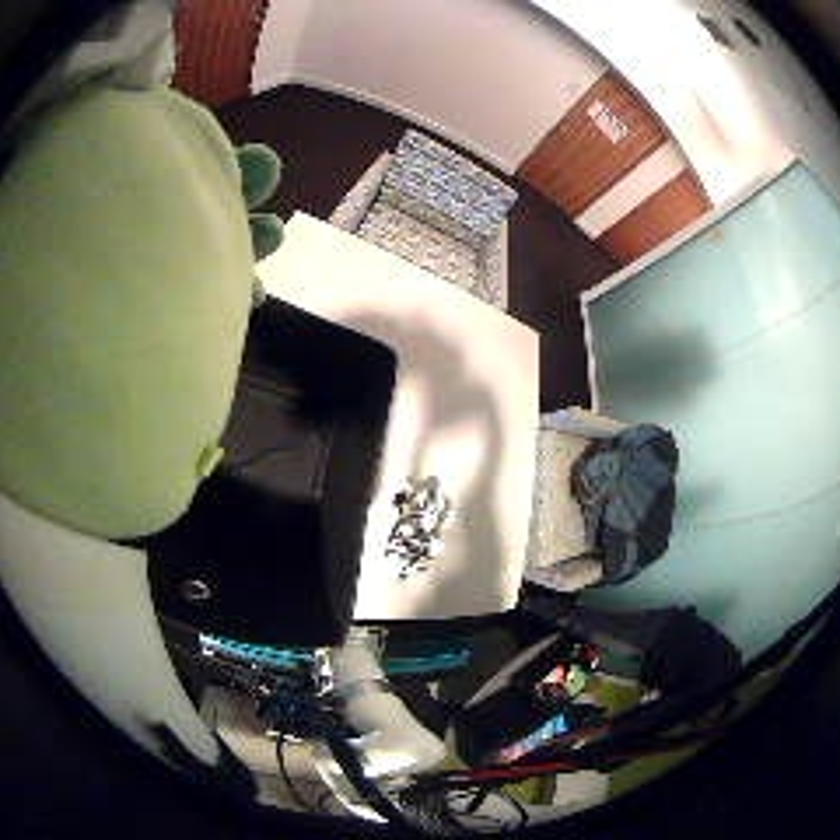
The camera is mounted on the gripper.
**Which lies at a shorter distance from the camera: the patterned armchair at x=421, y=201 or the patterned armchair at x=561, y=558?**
The patterned armchair at x=561, y=558, it seems.

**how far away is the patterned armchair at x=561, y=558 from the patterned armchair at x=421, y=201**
188.6 centimeters

